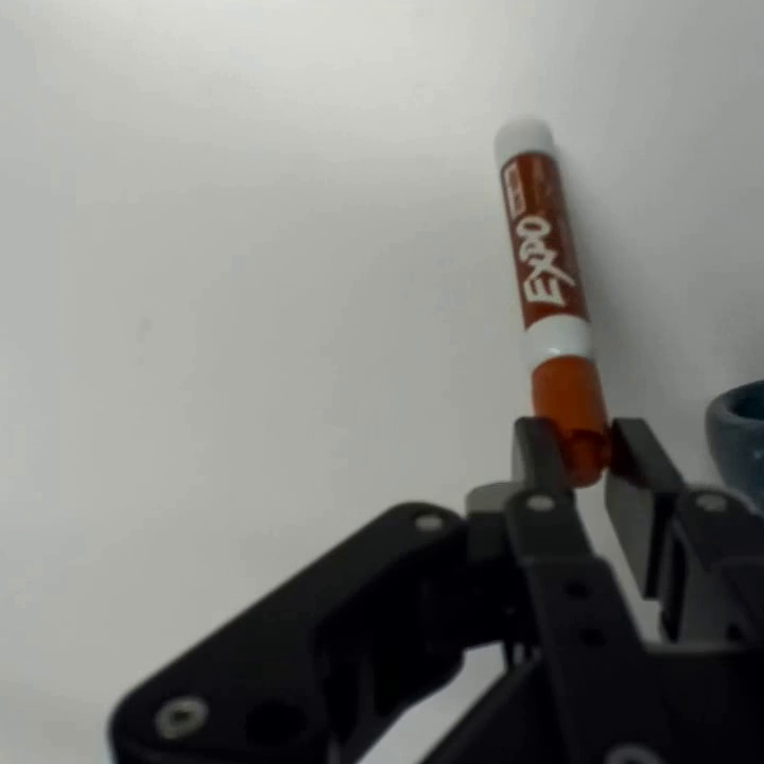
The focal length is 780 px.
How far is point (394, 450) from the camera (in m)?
0.255
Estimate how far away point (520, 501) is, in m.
0.129
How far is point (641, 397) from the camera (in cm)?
24.3
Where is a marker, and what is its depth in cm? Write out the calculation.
Position in the image: (557, 337)
Edges: (522, 308), (583, 296)
Span in pixels = √((583 − 522)² + (308 − 296)²) = 62 px
Physical span ≈ 1.6 cm
Depth = focal length × physical span / span in pixels = 780 × 1.6 / 62 = 20.1 cm
